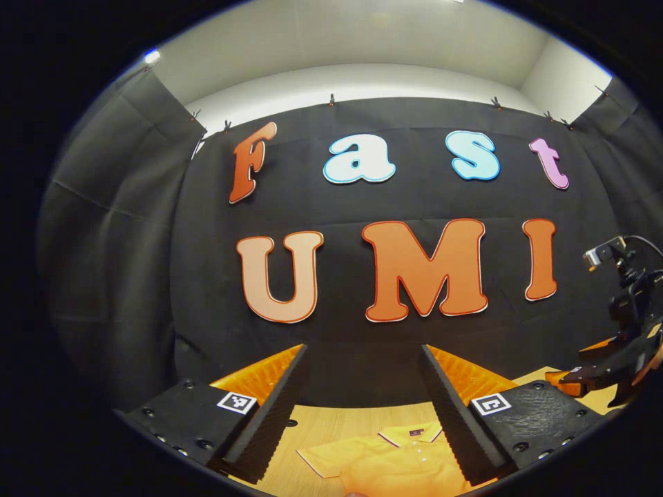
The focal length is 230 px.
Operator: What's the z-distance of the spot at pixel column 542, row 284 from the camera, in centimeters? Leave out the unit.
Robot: 48.1
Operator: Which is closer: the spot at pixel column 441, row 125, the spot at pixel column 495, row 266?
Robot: spot at pixel column 495, row 266
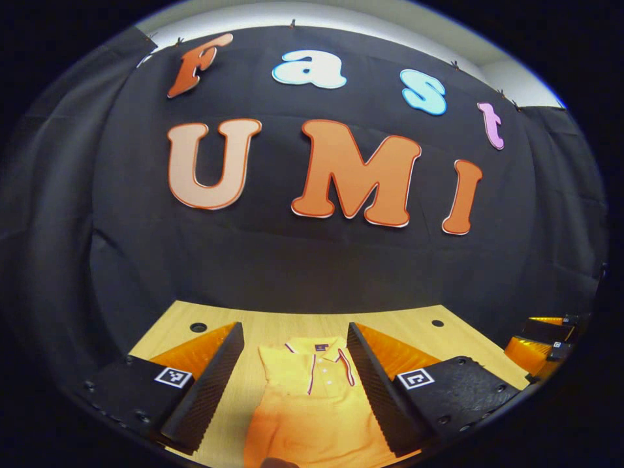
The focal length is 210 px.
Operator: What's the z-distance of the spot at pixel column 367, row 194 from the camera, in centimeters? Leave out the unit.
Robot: 59.0
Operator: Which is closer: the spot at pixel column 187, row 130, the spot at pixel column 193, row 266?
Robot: spot at pixel column 187, row 130
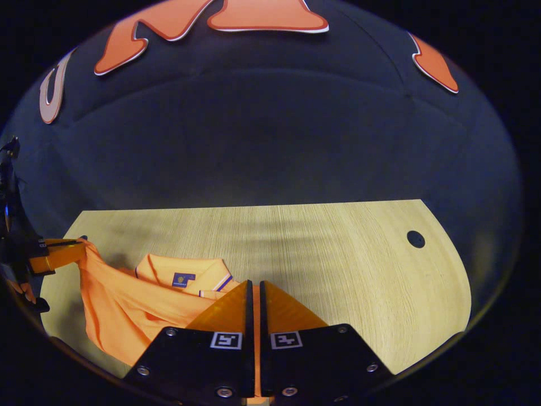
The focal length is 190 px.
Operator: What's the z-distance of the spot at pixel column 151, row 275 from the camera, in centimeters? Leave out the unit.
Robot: 23.4
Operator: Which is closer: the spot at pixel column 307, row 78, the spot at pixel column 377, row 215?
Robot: spot at pixel column 307, row 78
